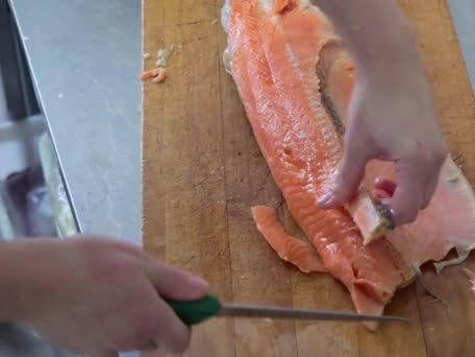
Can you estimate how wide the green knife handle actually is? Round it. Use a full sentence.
The span of the green knife handle from edge to edge is 1 inch.
